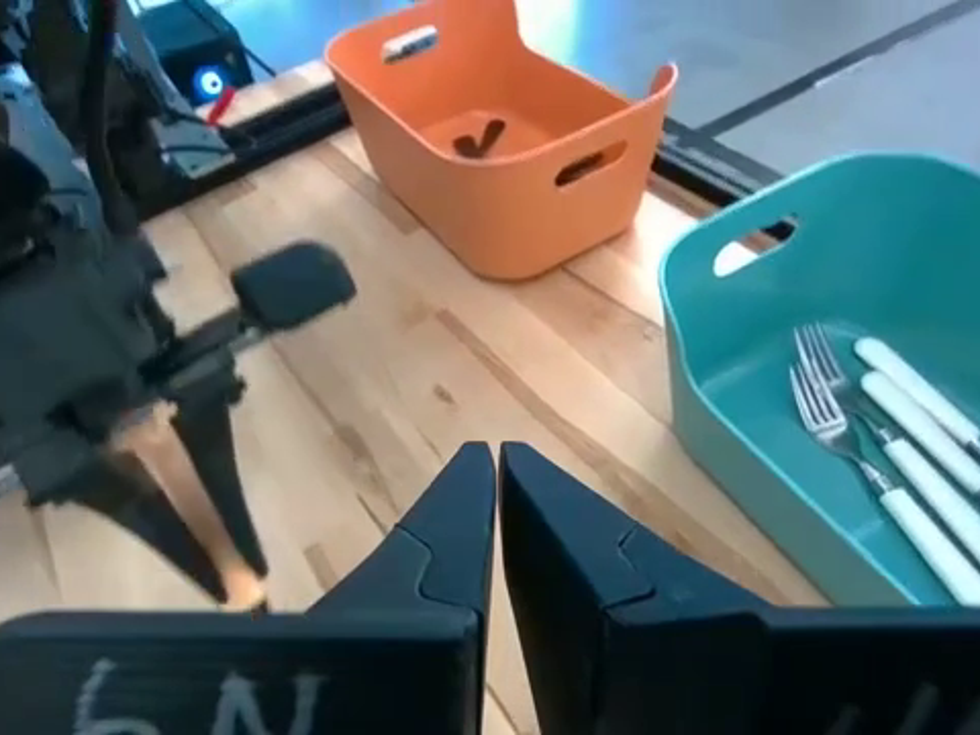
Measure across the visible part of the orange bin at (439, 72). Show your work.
Physical size: about 25.7 cm
Edge pixels: (333, 72), (640, 196)
Apparent size = sqrt((640 - 333)^2 + (196 - 72)^2) = 331 px
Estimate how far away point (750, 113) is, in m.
2.13
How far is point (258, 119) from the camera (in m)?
0.71
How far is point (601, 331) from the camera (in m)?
0.46
